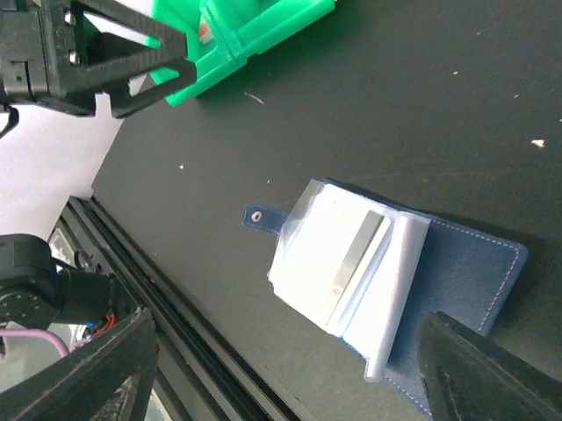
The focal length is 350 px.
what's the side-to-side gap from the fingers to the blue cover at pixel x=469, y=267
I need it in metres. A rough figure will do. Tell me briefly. Approximately 0.10 meters right.
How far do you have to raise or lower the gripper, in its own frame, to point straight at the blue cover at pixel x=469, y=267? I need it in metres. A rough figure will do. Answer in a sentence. Go 0.04 meters down.
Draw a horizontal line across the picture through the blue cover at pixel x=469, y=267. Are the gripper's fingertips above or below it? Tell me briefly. In the picture, the gripper's fingertips are below the blue cover at pixel x=469, y=267.
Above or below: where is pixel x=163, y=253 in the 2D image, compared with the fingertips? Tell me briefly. In the 2D image, pixel x=163, y=253 is above the fingertips.
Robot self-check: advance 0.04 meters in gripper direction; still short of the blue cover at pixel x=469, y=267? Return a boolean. true
